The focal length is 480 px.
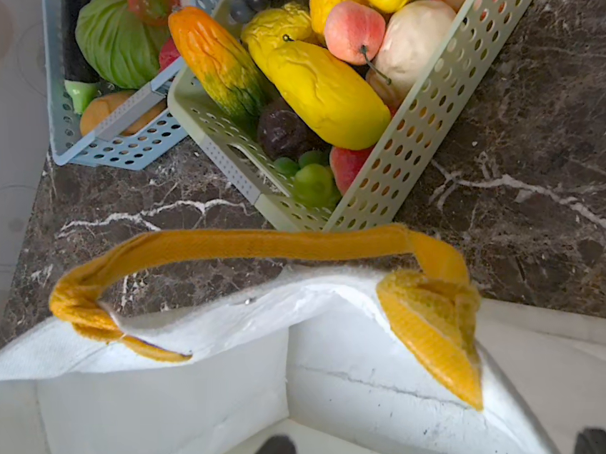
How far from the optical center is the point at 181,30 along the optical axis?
15.24 inches

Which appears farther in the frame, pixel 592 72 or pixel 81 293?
pixel 592 72

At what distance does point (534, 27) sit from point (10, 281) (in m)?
0.75

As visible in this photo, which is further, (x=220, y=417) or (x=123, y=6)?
(x=123, y=6)

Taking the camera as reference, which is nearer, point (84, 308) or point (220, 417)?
point (84, 308)

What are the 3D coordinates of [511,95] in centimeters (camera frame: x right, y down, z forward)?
(15.5, -9.2, 32.9)

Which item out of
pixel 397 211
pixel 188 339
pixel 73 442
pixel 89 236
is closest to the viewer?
pixel 188 339

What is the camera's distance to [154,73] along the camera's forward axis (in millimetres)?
530

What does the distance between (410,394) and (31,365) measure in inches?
8.73

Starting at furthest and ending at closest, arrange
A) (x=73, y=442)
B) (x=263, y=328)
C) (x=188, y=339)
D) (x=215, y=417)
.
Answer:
1. (x=215, y=417)
2. (x=73, y=442)
3. (x=263, y=328)
4. (x=188, y=339)

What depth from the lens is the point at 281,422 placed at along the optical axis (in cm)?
40.5

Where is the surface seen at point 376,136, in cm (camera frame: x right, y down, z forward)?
(5.0, -5.7, 31.9)

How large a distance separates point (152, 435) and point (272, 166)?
0.648 feet

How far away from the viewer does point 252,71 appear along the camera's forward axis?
410 millimetres

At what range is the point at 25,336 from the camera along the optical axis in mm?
240

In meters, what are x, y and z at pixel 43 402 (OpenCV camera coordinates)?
(-0.111, 0.073, 0.267)

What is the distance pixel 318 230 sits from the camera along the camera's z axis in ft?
1.15

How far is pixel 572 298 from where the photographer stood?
28.7 cm

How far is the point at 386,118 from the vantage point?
1.036ft

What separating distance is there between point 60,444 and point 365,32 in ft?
0.88

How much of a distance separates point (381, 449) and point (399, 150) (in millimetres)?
203

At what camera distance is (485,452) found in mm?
311

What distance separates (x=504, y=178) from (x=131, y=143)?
15.05 inches
